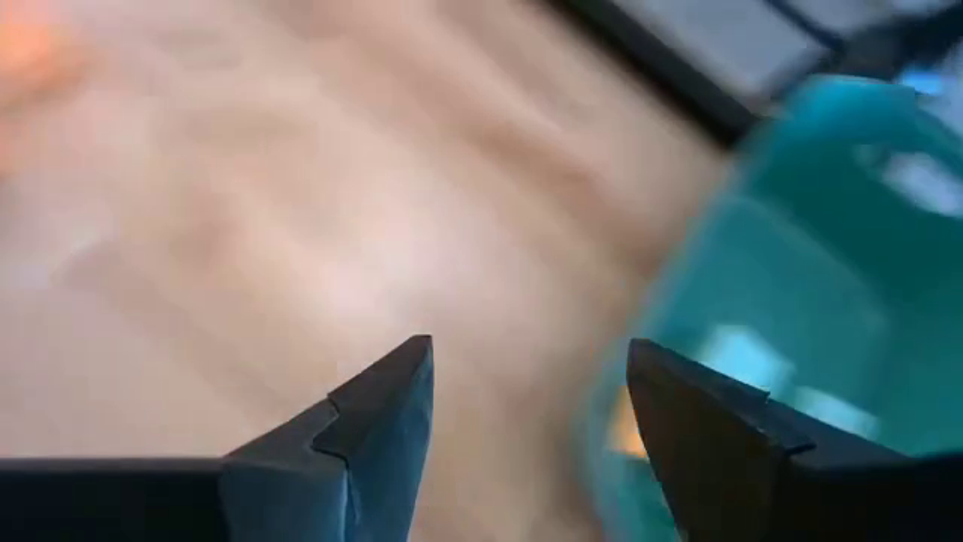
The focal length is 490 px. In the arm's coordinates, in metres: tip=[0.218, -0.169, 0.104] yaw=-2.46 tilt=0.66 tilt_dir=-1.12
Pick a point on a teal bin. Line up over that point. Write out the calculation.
Teal bin: at (807, 294)
Spot straight below the gripper: (469, 385)
Error right in the image ≈ 0.179 m
Error up in the image ≈ 0.049 m
Image right, in the arm's axes = (cos(yaw), sin(yaw)) = (cos(-2.46), sin(-2.46)) = (-0.777, -0.630)
Image up, in the arm's axes = (-sin(yaw), cos(yaw)) = (0.630, -0.777)
Move = error right × image right + error up × image up = 0.179 × (-0.777, -0.630) + 0.049 × (0.630, -0.777) = (-0.108, -0.151) m
New position = tip + move = (0.218, -0.169) + (-0.108, -0.151) = (0.110, -0.320) m
Distance to move = √((-0.108)² + (-0.151)²) = 0.186 m
Lined up before the move (within 0.02 m)? 0.186 ≥ 0.02, so no
